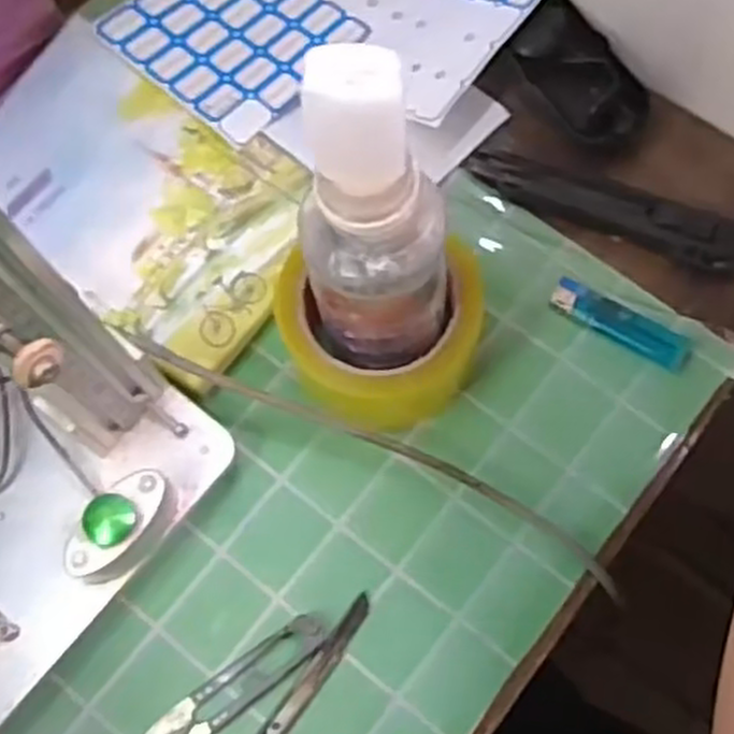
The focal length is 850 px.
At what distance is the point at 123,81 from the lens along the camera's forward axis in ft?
1.68

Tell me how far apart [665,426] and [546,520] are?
0.08 metres

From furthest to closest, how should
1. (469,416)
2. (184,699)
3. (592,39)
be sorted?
(592,39)
(469,416)
(184,699)

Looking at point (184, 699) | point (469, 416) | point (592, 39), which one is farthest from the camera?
point (592, 39)

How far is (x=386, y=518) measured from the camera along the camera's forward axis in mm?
432

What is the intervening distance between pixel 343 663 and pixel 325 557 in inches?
2.11

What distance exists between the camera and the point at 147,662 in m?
0.41

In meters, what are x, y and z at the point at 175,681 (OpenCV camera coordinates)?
(-0.093, 0.154, 0.409)

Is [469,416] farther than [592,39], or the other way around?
[592,39]

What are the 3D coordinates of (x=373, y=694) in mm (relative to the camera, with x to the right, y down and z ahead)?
(3, 159, 401)

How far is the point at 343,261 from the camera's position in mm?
351

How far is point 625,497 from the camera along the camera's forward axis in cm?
42.3

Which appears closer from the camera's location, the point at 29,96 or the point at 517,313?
the point at 517,313

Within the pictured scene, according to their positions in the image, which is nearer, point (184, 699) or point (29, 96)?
point (184, 699)

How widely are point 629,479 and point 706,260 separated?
0.13 meters

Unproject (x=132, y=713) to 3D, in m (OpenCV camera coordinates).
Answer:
(-0.113, 0.168, 0.407)

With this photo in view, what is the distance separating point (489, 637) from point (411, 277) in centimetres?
18.0

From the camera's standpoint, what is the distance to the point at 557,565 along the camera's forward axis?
41.2 centimetres

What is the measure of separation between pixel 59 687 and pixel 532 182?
0.36 meters

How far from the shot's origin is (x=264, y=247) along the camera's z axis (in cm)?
47.5

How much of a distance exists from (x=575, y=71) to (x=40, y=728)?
1.475 ft

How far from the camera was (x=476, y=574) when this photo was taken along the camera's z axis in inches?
16.30

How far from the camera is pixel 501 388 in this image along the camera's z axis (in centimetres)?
45.4
